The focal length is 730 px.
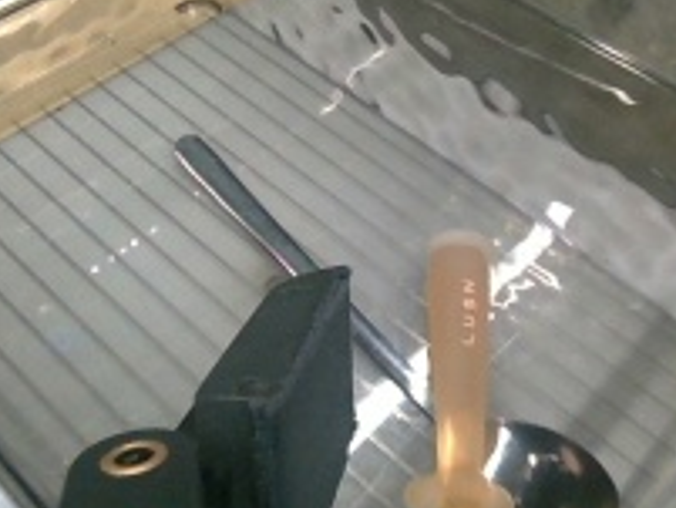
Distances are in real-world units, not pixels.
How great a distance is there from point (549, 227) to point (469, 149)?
1.50 inches

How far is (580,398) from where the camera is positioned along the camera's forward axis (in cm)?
19.9

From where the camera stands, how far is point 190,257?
0.236m

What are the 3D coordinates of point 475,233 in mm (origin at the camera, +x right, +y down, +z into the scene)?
(45, -7, 232)

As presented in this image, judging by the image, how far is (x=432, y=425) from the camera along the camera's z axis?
19.9cm

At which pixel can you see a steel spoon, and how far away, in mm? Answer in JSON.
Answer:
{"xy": [539, 496], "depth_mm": 175}

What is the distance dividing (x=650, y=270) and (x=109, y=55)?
8.19 inches

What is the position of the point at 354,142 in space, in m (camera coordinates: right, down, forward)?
(0.007, -0.038, 0.257)

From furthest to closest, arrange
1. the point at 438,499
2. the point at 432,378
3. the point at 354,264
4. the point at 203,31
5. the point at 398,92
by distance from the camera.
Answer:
1. the point at 203,31
2. the point at 398,92
3. the point at 354,264
4. the point at 432,378
5. the point at 438,499

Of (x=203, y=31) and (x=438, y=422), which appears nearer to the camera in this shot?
(x=438, y=422)

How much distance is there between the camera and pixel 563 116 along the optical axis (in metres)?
0.197

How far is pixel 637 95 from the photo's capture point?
173 millimetres

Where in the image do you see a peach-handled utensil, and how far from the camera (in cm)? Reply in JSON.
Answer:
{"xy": [462, 378], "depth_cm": 19.3}

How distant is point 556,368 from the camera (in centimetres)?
20.4

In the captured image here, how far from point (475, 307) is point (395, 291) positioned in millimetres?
30

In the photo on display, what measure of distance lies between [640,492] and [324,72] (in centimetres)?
18.2

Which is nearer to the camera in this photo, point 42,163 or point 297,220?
point 297,220

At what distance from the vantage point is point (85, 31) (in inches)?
11.09

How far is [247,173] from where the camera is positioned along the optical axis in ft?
0.832
